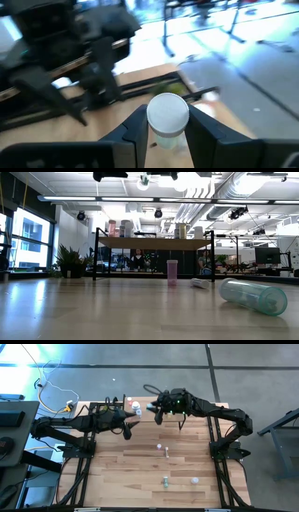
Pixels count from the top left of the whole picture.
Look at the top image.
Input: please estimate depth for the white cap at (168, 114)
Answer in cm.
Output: Somewhere near 8.9 cm.
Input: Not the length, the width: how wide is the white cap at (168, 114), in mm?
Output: Somewhere near 24 mm.
